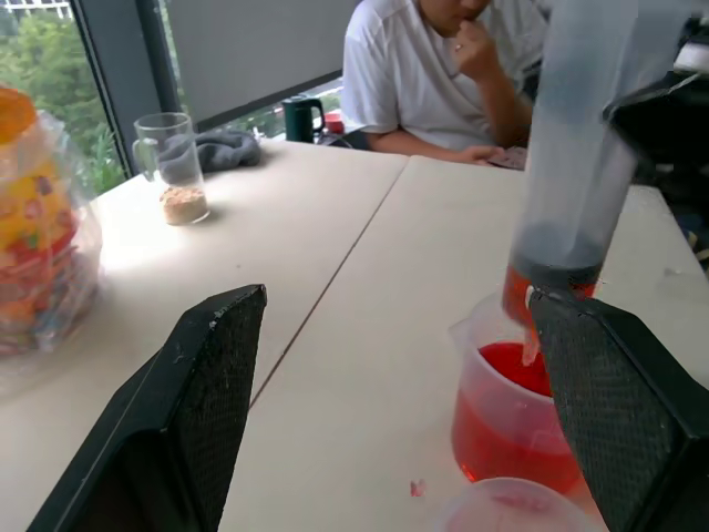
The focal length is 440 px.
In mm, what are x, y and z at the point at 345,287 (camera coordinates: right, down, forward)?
(-10, 19, 439)

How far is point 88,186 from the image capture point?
0.385 metres

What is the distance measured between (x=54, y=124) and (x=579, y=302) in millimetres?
422

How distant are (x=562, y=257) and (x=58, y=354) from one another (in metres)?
0.378

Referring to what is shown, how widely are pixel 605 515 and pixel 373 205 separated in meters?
0.532

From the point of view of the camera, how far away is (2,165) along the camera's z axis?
0.305m

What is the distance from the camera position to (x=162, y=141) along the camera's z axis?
0.505 meters

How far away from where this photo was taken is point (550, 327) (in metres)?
0.094

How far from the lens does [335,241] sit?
1.684 feet

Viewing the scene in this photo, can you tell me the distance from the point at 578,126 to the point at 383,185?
1.648 ft

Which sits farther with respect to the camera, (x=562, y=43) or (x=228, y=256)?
(x=228, y=256)

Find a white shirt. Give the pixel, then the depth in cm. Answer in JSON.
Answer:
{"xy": [432, 65], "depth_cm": 91.7}

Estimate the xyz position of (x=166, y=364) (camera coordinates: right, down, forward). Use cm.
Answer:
(-2.9, 1.5, 6.6)

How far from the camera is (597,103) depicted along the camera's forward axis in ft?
0.466

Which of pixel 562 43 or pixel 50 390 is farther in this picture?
pixel 50 390

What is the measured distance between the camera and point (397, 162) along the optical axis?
2.433 ft

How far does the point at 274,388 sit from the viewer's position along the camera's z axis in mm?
330

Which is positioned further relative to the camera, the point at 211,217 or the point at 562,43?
the point at 211,217
